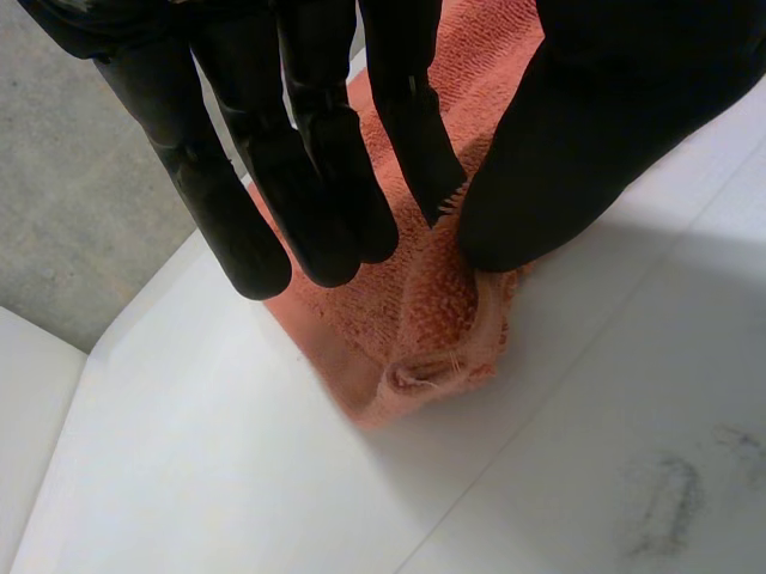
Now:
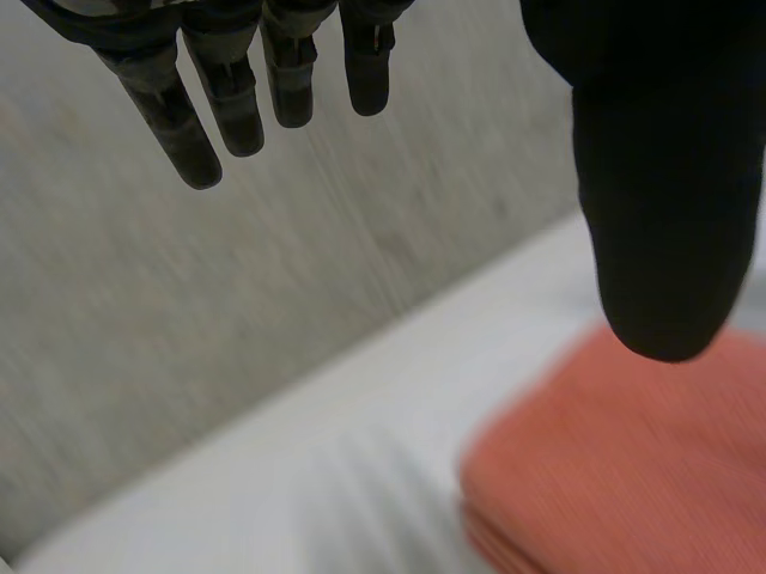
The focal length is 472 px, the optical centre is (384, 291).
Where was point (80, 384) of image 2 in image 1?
[70, 162]
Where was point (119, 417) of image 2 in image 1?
[127, 192]
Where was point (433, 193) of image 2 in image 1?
out of view
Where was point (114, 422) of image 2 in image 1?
[124, 198]
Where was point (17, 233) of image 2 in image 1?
out of view
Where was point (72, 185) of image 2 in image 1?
out of view
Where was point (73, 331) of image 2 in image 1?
[34, 100]
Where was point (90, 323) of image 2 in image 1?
[48, 86]
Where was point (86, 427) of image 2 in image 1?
[98, 209]
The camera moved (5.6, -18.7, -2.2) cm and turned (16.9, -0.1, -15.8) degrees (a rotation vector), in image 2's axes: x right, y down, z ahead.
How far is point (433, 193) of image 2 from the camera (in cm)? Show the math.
Same point in image 1: out of view, so can't triangulate
Depth by eye ≈ 67.9 cm
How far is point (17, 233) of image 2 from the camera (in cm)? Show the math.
Same point in image 1: out of view, so can't triangulate
Depth by eye ≈ 51.8 cm
